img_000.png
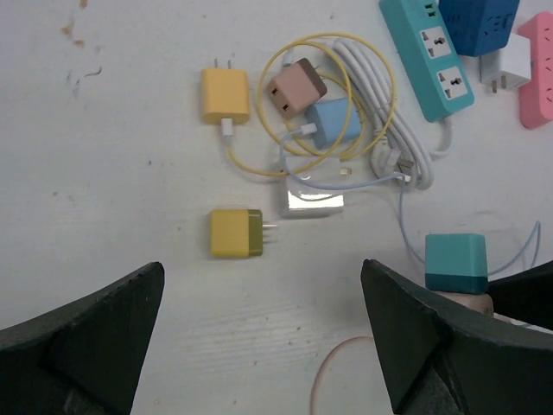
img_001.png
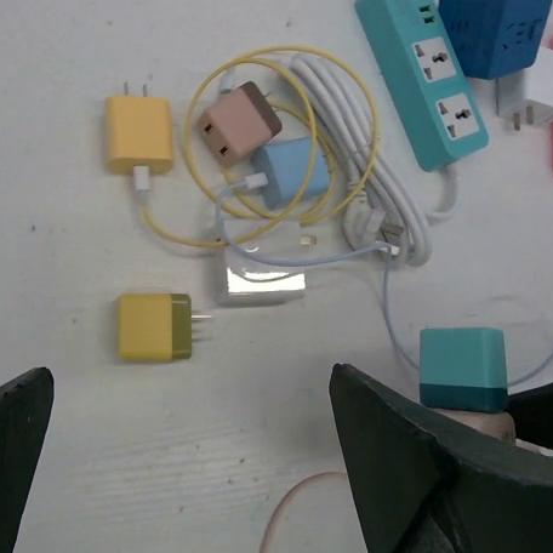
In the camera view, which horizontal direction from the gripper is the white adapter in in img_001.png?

Right.

